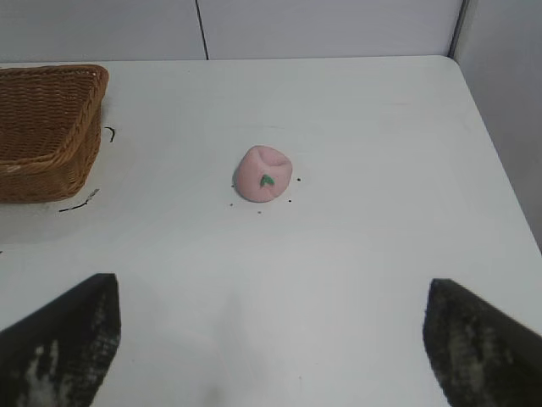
> How far apart are point (x=241, y=167) and the peach located at (x=263, y=174) in real space, point to point?
34 mm.
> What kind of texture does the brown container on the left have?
It has a woven, wicker-like texture.
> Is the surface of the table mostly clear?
Yes, mostly clear
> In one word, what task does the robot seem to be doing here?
Tidying
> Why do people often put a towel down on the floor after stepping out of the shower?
It soaks up dripping water so the floor doesn't get slippery.
> Which is nearer to the camera, would you say: point (x=67, y=238) or point (x=304, y=331)?
Point (x=304, y=331).
